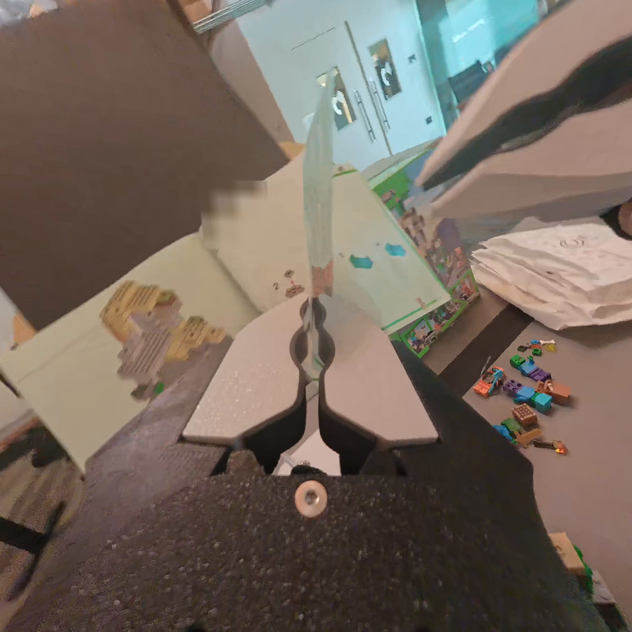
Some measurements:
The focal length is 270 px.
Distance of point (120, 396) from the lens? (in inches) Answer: ~8.9in
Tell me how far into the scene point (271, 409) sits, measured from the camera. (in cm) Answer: ~7.0cm
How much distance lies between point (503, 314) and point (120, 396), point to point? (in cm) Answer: ~51.9cm
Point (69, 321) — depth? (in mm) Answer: ~225mm
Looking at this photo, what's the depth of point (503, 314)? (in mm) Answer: ~430mm
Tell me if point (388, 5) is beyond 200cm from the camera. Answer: Yes
